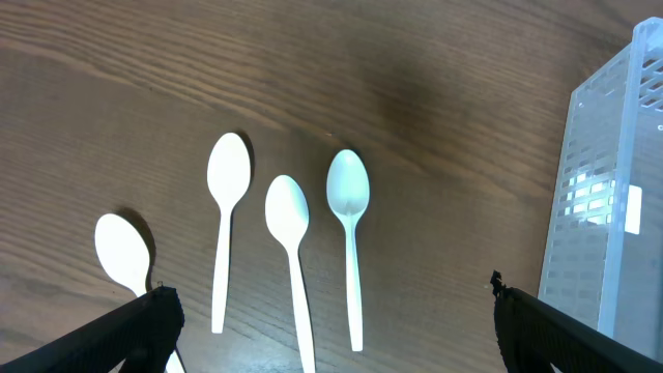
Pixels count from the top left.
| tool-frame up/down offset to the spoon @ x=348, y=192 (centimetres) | 6.1 down |
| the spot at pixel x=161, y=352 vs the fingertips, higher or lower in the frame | lower |
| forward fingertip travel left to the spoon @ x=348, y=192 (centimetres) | 19.1 |
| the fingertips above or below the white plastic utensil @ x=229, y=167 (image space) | below |
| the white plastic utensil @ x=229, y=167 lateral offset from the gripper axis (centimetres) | 9.2 left |
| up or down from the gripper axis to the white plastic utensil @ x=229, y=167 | down |
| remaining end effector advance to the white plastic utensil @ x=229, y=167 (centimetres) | 20.3 |
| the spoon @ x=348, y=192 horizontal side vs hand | right |
